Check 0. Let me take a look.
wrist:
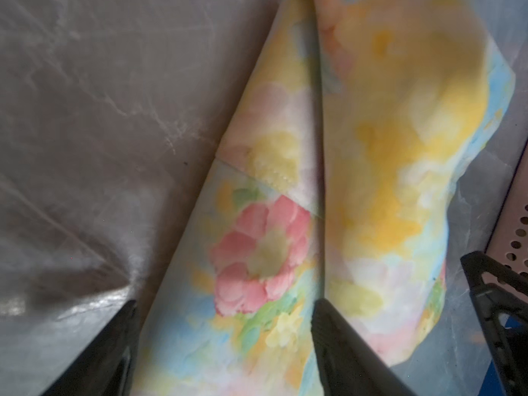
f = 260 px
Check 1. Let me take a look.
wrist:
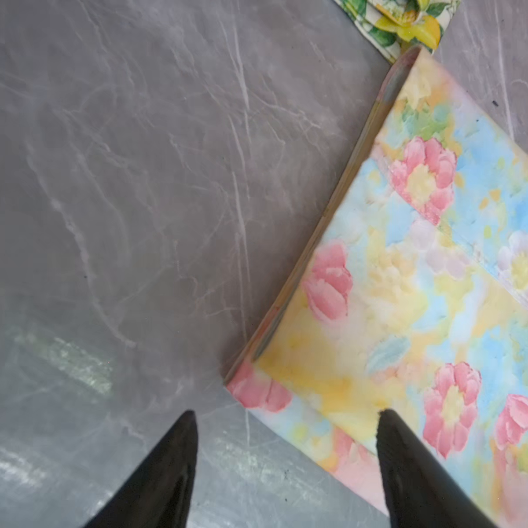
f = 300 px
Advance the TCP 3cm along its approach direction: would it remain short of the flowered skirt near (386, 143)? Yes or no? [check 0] no
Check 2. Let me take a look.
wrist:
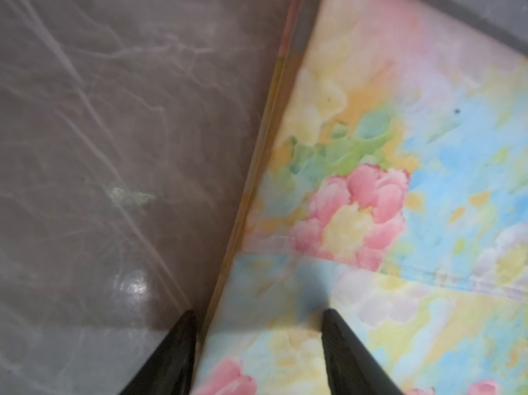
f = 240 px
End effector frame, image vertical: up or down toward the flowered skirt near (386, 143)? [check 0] up
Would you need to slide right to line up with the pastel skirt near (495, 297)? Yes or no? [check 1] yes
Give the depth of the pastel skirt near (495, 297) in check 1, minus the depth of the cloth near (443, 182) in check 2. 10.3cm
